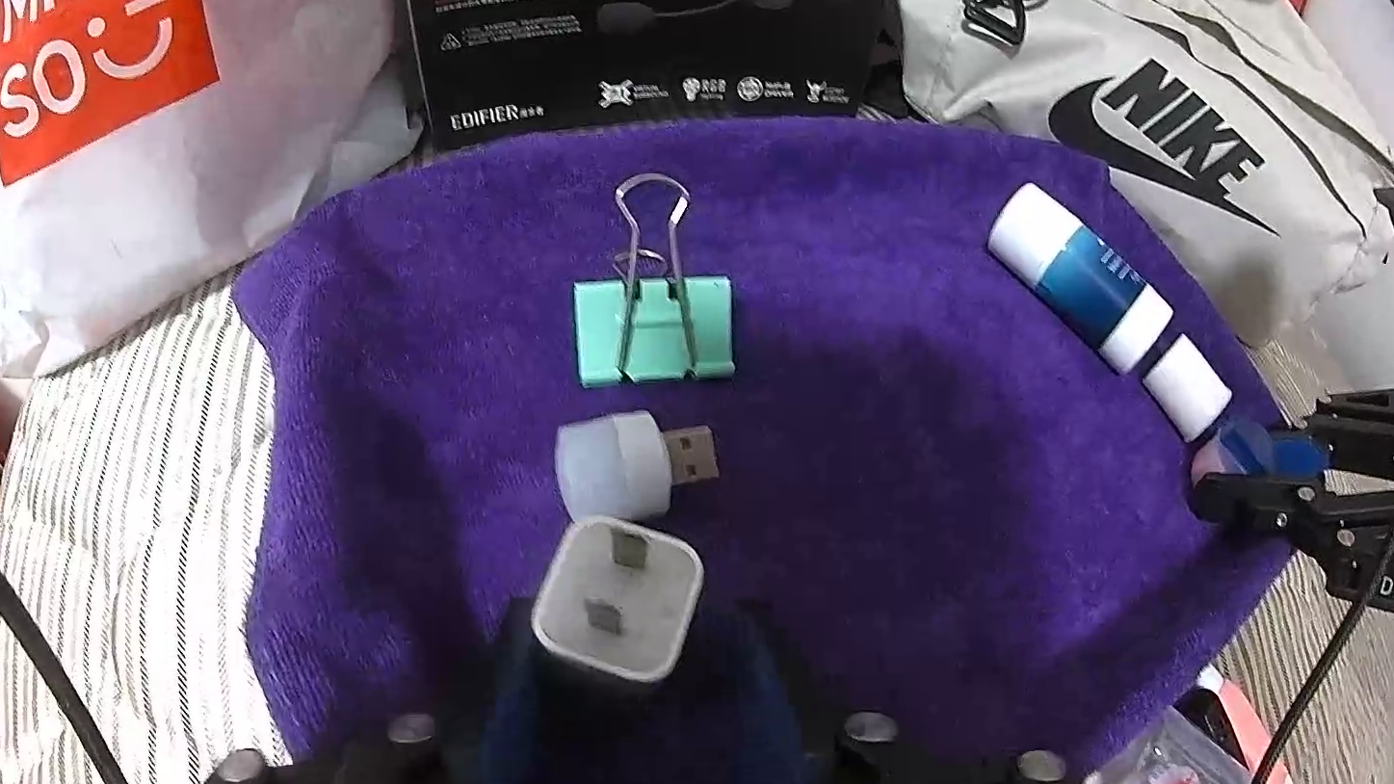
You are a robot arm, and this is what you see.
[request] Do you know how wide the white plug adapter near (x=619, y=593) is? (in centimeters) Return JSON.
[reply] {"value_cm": 2.7}
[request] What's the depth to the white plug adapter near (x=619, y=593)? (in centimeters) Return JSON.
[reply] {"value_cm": 10.4}
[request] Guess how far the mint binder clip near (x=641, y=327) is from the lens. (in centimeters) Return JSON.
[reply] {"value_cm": 15.2}
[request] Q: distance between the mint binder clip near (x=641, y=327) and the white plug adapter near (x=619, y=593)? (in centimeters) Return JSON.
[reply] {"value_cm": 7.6}
